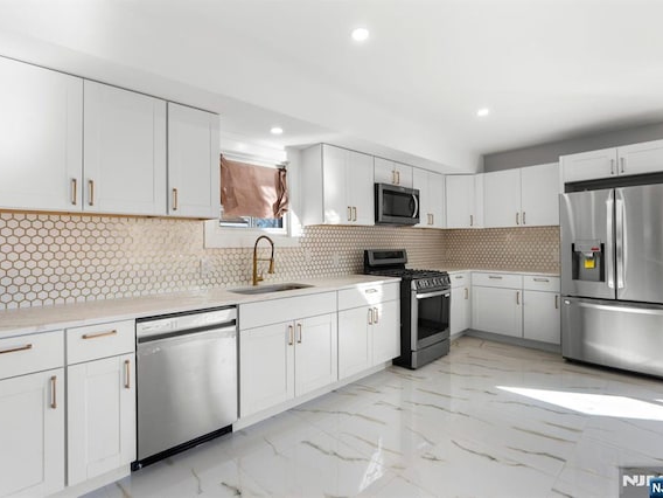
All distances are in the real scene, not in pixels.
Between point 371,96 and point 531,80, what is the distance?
128cm

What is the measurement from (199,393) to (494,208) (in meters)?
4.34

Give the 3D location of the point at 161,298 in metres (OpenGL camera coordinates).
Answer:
(-1.16, -0.34, -2.49)

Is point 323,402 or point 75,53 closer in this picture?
point 75,53

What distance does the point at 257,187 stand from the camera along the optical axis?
3413 millimetres

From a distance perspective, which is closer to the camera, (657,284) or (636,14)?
(636,14)

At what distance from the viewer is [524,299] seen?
4610 mm

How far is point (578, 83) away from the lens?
3.11 metres

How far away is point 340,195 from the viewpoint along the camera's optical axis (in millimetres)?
3704

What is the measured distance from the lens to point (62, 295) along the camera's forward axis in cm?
224

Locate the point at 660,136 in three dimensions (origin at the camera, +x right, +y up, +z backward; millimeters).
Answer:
(3474, 1193, -4045)

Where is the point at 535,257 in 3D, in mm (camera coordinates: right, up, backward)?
(2678, -115, -4980)

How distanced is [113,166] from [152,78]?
56 centimetres

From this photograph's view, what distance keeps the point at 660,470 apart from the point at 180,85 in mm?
3557

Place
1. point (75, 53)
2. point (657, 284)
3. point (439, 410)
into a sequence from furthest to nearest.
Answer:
1. point (657, 284)
2. point (439, 410)
3. point (75, 53)

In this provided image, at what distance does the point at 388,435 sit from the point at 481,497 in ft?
2.39

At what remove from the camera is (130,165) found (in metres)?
2.26

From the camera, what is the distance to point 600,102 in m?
3.50

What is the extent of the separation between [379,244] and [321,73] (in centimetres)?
235

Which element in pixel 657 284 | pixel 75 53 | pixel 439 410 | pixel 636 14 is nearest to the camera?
pixel 75 53

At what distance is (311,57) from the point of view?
2.63m

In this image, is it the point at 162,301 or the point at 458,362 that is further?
the point at 458,362

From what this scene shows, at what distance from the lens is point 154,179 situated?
236 centimetres
